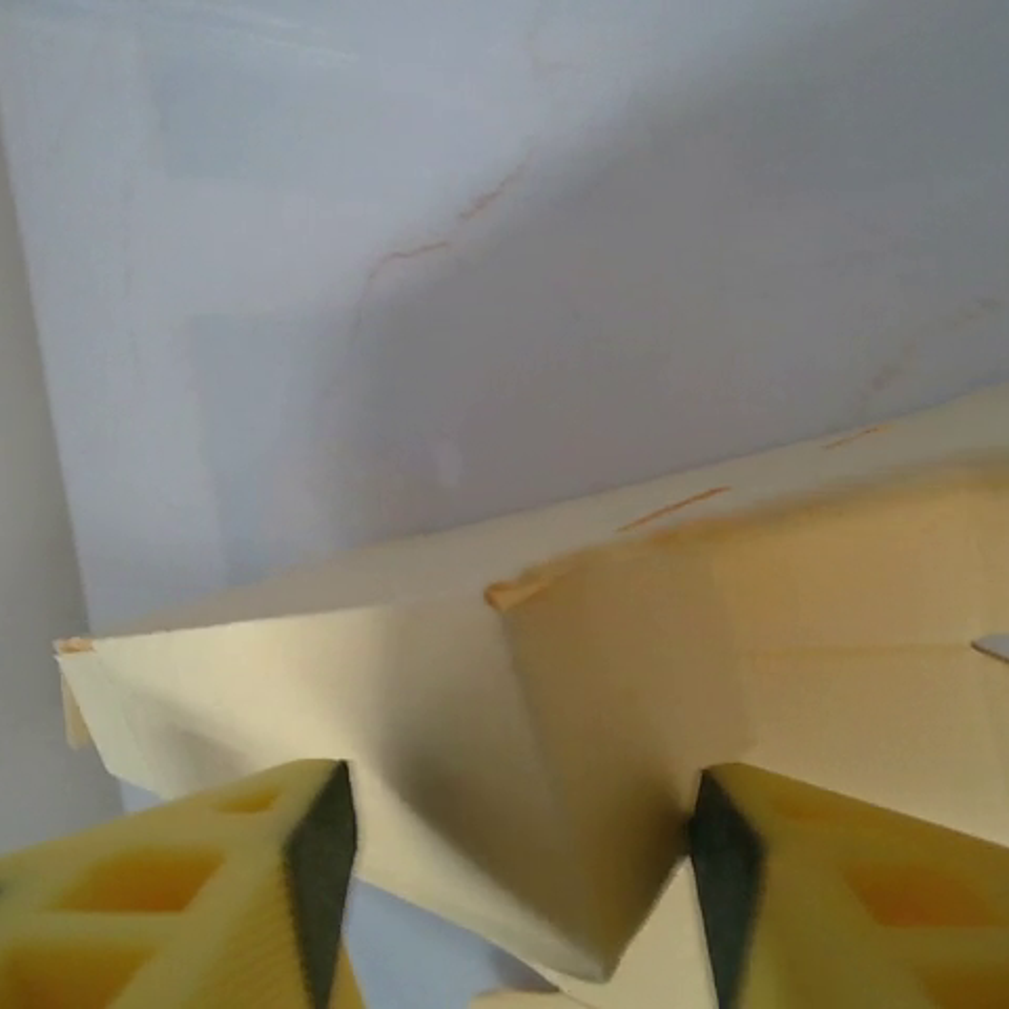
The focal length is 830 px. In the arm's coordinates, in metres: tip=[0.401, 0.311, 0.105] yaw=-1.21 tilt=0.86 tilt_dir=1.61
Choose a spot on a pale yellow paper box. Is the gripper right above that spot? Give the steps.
Pale yellow paper box: pixel (387, 656)
Where the gripper would land: (524, 799)
Offset right in the image ≈ -0.016 m
Offset up in the image ≈ 0.015 m
Image right, in the arm's axes = (cos(yaw), sin(yaw)) = (cos(-1.21), sin(-1.21)) = (0.353, -0.936)
Image up, in the arm's axes = (-sin(yaw), cos(yaw)) = (0.936, 0.353)
Move = offset right * image right + offset up * image up = -0.016 * (0.353, -0.936) + 0.015 * (0.936, 0.353) = (0.008, 0.020) m
Goal = tip + move = (0.401, 0.311) + (0.008, 0.020) = (0.409, 0.331) m
Distance to move = sqrt(0.008^2 + 0.020^2) = 0.022 m
Lined up (within 0.02 m)? 0.022 >= 0.02, so no
